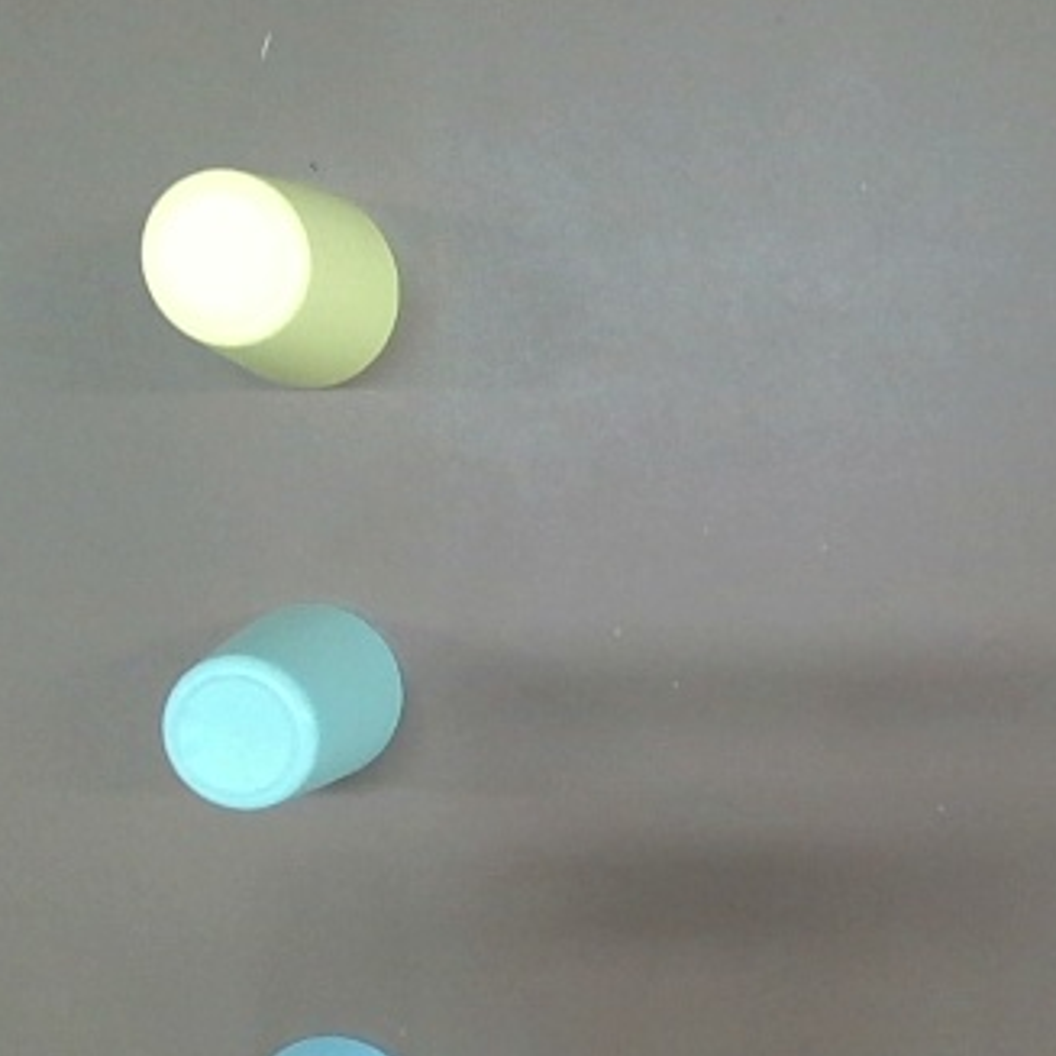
**Question:** Is the measured width of the blue cup at pixel column 295, row 699 below 10 cm?
**Answer:** yes

**Question:** To be centred horizontally in the shot, must the yellow cup at pixel column 266, row 269 move to the right or to the left?
**Answer:** right

